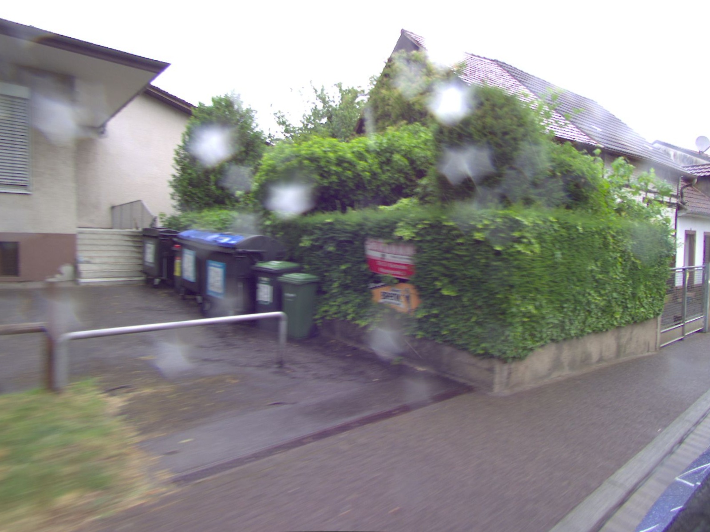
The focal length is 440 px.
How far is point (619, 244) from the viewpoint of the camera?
6.22m

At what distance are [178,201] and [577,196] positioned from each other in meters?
9.64

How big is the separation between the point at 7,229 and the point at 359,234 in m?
8.65

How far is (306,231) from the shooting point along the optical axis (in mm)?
7199

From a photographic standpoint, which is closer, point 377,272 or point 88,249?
point 377,272

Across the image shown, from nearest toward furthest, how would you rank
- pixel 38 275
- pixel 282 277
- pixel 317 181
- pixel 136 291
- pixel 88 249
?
pixel 282 277
pixel 317 181
pixel 136 291
pixel 38 275
pixel 88 249

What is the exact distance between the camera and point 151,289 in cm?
969

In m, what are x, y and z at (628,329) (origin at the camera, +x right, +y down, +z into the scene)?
(4.15, 0.92, 6.90)

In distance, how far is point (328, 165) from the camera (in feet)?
24.7

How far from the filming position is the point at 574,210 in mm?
5812

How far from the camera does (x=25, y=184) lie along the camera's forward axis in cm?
972

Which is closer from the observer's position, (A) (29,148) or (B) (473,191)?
(B) (473,191)

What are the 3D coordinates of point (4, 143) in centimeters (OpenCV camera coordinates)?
(-790, -266, 955)

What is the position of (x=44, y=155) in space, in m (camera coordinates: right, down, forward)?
(-7.32, -2.51, 10.05)

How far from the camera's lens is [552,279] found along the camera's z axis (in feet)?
16.6

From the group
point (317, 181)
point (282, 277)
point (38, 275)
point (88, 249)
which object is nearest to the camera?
point (282, 277)

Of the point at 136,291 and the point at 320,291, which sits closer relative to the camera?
the point at 320,291

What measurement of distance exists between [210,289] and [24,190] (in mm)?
5925

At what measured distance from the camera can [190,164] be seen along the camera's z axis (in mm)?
11746

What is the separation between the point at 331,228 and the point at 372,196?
1.63m

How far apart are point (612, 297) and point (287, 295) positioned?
4.56 m

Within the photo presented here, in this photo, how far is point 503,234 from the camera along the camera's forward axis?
4.62 m

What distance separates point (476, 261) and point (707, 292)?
8.47 m
